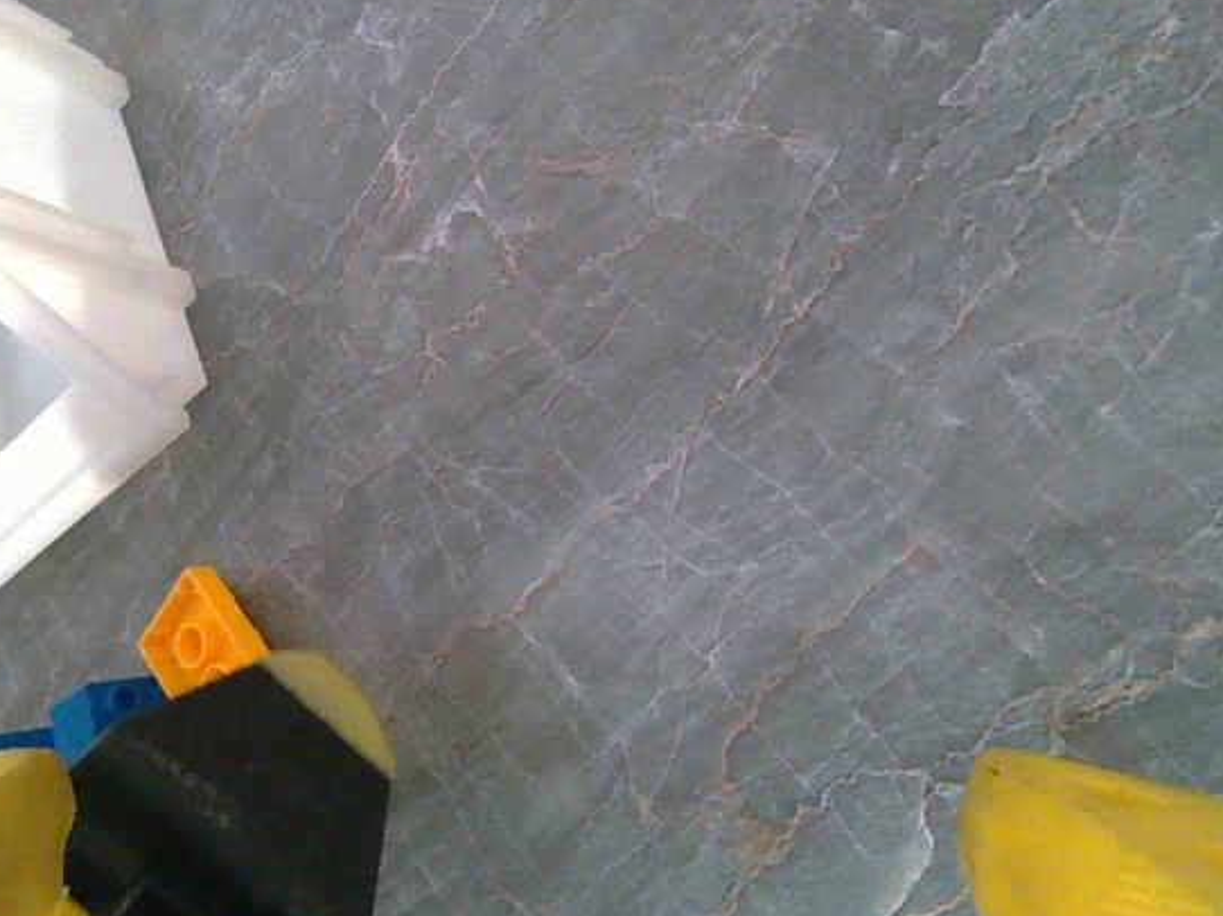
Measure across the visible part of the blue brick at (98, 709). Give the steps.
Physical size ≈ 3.0 cm
Endpoints: (55, 740), (146, 677)
Size in the image = √((146 − 55)² + (740 − 677)²) = 111 px
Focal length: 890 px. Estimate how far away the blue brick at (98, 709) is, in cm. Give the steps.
Depth = focal length × physical size / size in the image = 890 × 3.0 / 111 = 24.1 cm
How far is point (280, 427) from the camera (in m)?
0.258
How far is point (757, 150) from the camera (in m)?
0.190
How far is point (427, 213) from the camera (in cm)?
23.7
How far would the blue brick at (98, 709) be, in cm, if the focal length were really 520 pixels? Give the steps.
Depth = focal length × physical size / size in the image = 520 × 3.0 / 111 = 14.1 cm
